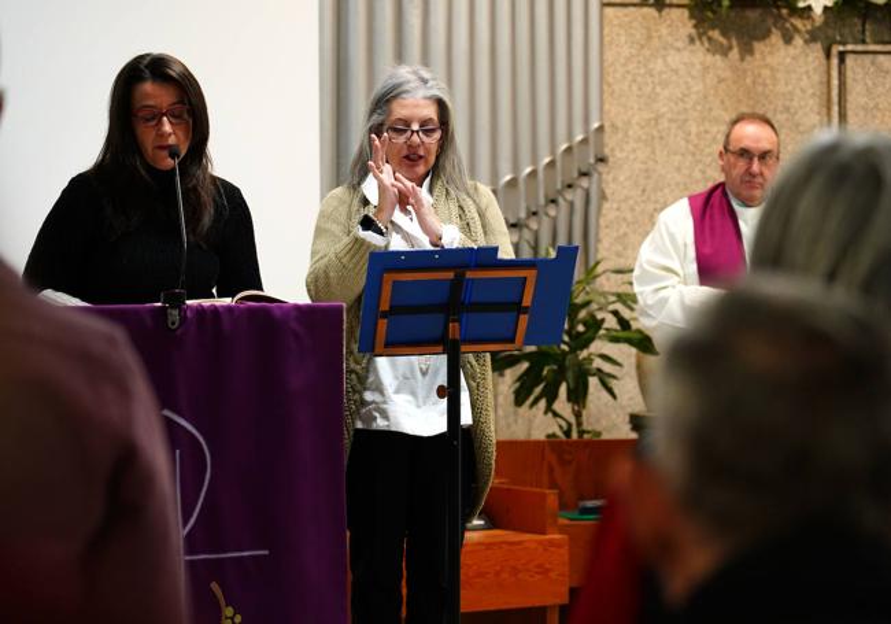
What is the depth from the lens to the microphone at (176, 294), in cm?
451.3
